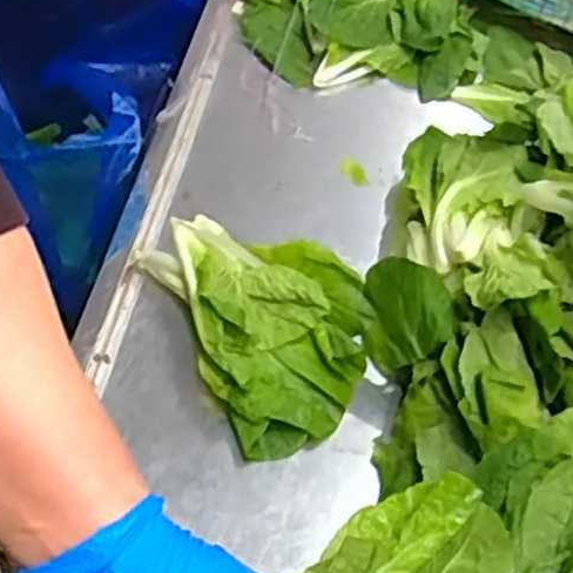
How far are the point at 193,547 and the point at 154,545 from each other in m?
0.022

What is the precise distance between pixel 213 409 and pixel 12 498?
30.1cm

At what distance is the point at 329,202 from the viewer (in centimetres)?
74.2

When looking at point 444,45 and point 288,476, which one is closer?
point 288,476

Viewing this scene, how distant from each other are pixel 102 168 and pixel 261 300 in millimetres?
181

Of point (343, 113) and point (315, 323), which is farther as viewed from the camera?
point (343, 113)

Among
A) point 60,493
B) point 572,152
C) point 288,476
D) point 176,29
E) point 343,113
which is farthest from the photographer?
point 176,29

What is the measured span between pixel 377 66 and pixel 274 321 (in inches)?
12.47

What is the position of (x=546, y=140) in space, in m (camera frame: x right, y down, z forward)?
(0.206, -0.116, 0.684)

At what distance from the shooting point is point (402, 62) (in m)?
0.821

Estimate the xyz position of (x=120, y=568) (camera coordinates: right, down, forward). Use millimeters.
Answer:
(-65, 110, 343)

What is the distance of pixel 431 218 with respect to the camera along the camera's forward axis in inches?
26.47

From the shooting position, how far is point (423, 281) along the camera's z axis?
1.849ft

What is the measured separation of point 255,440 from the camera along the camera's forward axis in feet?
1.942

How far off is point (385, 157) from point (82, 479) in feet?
1.532

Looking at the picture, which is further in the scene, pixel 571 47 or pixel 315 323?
pixel 571 47

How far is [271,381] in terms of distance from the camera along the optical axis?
0.610 metres

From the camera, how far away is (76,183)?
720 millimetres

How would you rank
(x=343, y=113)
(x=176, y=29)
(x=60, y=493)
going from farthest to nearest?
(x=176, y=29)
(x=343, y=113)
(x=60, y=493)

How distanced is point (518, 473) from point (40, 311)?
27.7cm

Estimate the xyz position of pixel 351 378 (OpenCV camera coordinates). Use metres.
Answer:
(0.047, 0.066, 0.624)

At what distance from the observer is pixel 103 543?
1.130 feet

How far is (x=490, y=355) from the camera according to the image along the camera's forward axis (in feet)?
1.786
